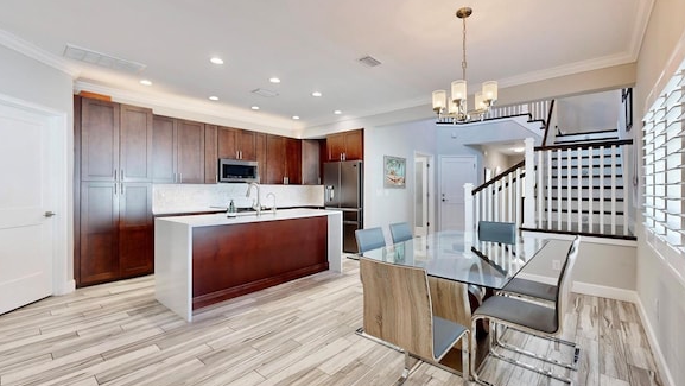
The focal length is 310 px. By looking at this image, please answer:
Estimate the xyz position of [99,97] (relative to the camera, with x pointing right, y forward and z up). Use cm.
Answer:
(-317, 419, 125)

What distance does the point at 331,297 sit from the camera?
139 inches

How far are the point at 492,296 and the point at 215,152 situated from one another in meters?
4.66

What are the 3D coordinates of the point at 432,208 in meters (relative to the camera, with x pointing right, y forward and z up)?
(2.28, 7.70, -0.38)

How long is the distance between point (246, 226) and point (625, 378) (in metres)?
3.45

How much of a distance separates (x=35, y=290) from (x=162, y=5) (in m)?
3.25

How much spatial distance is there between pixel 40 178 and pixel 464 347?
447 centimetres

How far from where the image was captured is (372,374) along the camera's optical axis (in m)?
2.09

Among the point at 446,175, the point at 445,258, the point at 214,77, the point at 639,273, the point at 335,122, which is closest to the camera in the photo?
the point at 445,258

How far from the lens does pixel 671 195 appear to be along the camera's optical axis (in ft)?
5.16

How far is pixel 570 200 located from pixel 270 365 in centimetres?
391

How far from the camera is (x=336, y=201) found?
6.10 m

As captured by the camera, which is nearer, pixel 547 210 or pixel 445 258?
pixel 445 258

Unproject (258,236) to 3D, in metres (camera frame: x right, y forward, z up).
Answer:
(-0.98, 3.72, -0.51)

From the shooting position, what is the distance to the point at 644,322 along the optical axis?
2.61 meters

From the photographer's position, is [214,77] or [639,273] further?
[214,77]

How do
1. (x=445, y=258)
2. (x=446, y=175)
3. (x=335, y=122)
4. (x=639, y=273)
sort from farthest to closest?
(x=446, y=175), (x=335, y=122), (x=639, y=273), (x=445, y=258)

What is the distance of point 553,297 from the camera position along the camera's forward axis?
210 centimetres

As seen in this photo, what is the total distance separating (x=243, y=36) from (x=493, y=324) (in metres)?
3.30

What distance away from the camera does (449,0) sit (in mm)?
2207

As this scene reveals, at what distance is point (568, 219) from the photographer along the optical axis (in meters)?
3.82

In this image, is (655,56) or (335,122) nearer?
(655,56)

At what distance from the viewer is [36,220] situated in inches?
136
